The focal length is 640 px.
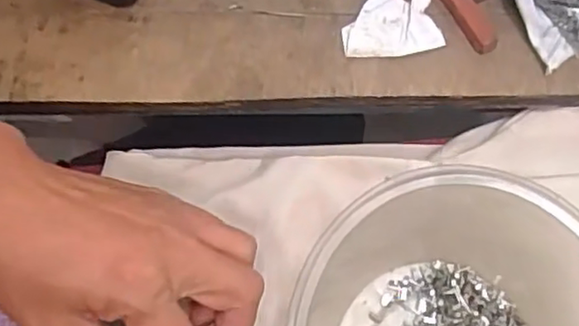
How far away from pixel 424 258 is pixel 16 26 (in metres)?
0.250

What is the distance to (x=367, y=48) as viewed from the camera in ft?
1.110

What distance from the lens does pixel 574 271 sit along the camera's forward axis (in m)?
0.314

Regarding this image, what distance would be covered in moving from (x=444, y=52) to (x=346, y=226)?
0.131m

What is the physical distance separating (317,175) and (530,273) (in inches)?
4.74

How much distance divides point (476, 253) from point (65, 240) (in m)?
0.192

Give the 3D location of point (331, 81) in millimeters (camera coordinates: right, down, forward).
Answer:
(23, -44, 336)

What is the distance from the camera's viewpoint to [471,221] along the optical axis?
326mm

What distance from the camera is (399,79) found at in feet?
1.095

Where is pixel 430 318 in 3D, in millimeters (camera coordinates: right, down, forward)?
(71, 77, 323)

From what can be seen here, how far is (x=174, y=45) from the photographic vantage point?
348mm

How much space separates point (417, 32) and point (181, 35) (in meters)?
0.129

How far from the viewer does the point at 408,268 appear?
0.331 metres

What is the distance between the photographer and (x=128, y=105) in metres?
0.343

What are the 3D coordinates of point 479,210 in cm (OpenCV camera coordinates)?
(9.9, 2.5, 32.5)

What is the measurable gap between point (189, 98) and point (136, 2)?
0.069 m

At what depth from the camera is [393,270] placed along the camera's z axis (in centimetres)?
33.2

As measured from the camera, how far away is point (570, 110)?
346mm
